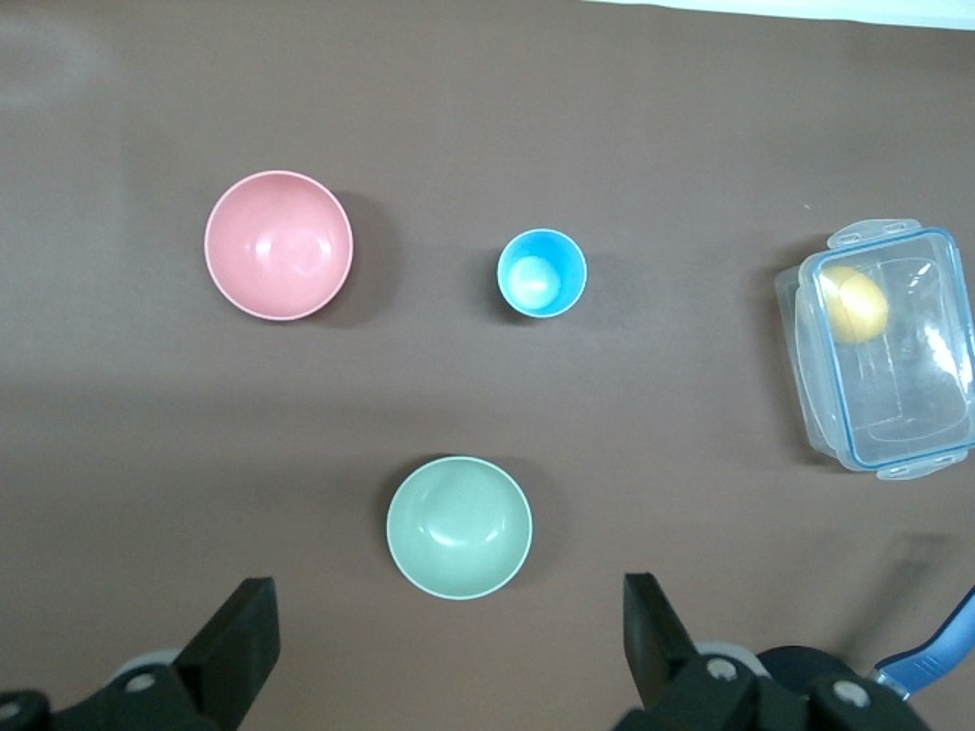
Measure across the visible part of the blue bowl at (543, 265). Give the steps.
Physical span ~ 8.1 cm
Opposite edges: (498, 273), (585, 273)
Span in the image = 585 - 498 = 87 px
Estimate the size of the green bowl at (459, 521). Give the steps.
Physical span ~ 13.5 cm
Opposite edges: (408, 579), (510, 476)
Span in the image = sqrt((510 - 408)**2 + (579 - 476)**2) = 145 px
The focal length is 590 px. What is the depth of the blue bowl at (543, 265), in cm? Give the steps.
Depth = focal length * physical span / span in the image = 590 * 8.1 / 87 = 54.9 cm
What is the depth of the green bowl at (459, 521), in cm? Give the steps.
Depth = focal length * physical span / span in the image = 590 * 13.5 / 145 = 54.9 cm
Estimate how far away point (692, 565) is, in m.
0.597
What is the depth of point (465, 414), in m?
0.591
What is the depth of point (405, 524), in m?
0.565
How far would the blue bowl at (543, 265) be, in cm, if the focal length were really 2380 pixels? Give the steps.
Depth = focal length * physical span / span in the image = 2380 * 8.1 / 87 = 221.6 cm
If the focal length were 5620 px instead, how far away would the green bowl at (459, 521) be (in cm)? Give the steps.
Depth = focal length * physical span / span in the image = 5620 * 13.5 / 145 = 523.2 cm
